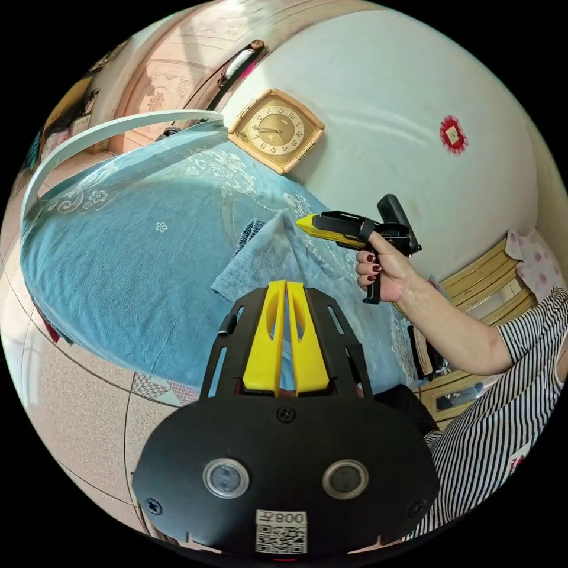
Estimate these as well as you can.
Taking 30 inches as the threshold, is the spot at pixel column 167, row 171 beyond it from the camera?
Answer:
No
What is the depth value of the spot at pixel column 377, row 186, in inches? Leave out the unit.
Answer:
40.5
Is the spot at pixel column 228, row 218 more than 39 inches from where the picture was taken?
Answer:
No
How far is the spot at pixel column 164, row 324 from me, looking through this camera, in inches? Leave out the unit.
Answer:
8.7
